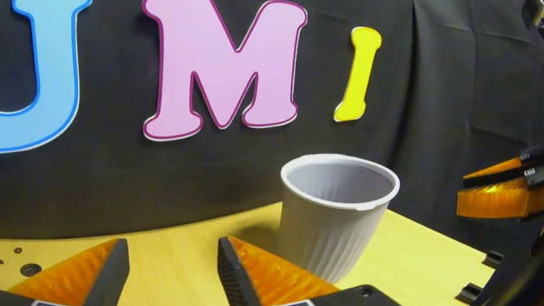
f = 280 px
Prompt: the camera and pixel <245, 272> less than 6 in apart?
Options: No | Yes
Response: Yes

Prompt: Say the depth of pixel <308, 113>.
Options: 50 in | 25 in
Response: 25 in

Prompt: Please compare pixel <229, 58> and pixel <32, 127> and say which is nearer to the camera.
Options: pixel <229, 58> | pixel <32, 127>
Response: pixel <32, 127>

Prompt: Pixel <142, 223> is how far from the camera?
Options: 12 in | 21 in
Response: 21 in

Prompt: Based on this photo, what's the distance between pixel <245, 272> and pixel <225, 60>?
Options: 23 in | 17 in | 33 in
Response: 17 in

